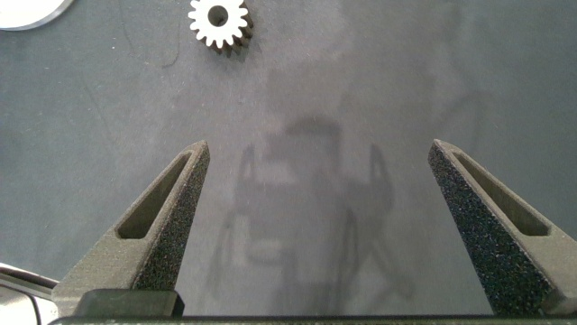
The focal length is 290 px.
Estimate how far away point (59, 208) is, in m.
0.258
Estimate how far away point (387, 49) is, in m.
0.229
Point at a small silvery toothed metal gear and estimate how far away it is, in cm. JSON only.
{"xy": [221, 25], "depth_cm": 22.2}
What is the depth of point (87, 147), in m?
0.249
